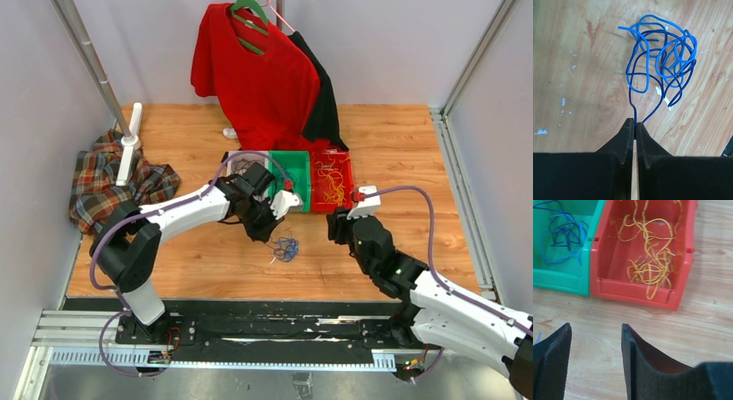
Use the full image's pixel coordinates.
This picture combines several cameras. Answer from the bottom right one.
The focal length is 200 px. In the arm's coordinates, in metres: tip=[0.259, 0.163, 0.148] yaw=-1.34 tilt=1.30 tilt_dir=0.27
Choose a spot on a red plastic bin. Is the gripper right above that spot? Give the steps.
Red plastic bin: at (633, 292)
Where the gripper would land: (615, 359)
Offset right in the image ~ 0.030 m
Offset up in the image ~ 0.078 m
Image right, in the arm's axes = (cos(yaw), sin(yaw)) = (cos(-1.34), sin(-1.34)) = (0.229, -0.973)
Image up, in the arm's axes = (-sin(yaw), cos(yaw)) = (0.973, 0.229)
Move = offset right * image right + offset up * image up = 0.030 * (0.229, -0.973) + 0.078 * (0.973, 0.229) = (0.083, -0.011) m
Target = tip + move = (0.259, 0.163) + (0.083, -0.011) = (0.342, 0.152) m
Distance to move = sqrt(0.083**2 + (-0.011)**2) = 0.084 m
Lined up (within 0.02 m)? 0.084 >= 0.02, so no
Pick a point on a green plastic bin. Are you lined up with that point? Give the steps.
Green plastic bin: at (549, 278)
Where the gripper would land: (615, 359)
Offset right in the image ~ -0.090 m
Offset up in the image ~ 0.108 m
Image right, in the arm's axes = (cos(yaw), sin(yaw)) = (cos(-1.34), sin(-1.34)) = (0.229, -0.973)
Image up, in the arm's axes = (-sin(yaw), cos(yaw)) = (0.973, 0.229)
Move = offset right * image right + offset up * image up = -0.090 * (0.229, -0.973) + 0.108 * (0.973, 0.229) = (0.084, 0.112) m
Target = tip + move = (0.259, 0.163) + (0.084, 0.112) = (0.343, 0.275) m
Distance to move = sqrt(0.084**2 + 0.112**2) = 0.140 m
Lined up (within 0.02 m)? 0.140 >= 0.02, so no
